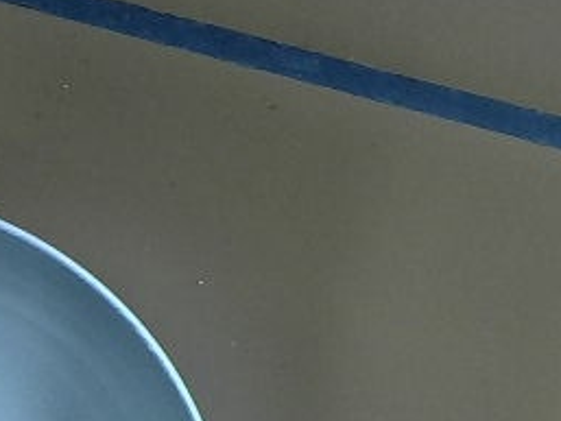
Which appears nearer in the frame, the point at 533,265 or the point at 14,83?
the point at 533,265

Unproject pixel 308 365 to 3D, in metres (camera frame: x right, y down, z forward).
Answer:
(0.009, 0.051, 0.331)

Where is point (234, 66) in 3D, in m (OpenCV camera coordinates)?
(-0.014, -0.046, 0.328)

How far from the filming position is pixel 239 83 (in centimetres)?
32.8

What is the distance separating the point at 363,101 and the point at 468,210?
0.048 meters

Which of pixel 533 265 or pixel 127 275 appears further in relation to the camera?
pixel 127 275

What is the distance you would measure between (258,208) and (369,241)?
3.7cm

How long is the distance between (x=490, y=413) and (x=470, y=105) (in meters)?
0.100

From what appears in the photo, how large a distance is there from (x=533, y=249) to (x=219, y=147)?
0.106 metres

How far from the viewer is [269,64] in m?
0.326

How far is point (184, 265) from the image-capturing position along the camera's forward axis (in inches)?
13.20

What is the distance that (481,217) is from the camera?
318 mm

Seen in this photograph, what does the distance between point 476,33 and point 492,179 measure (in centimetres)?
4.7

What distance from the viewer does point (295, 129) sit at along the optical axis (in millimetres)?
326

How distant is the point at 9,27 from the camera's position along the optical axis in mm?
338

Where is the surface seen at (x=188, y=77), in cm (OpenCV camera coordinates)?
(-2.9, -4.3, 33.0)

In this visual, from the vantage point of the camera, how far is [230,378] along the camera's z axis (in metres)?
0.336

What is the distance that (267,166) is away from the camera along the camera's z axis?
32.8cm

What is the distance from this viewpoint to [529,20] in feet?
1.026

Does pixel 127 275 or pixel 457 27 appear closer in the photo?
pixel 457 27
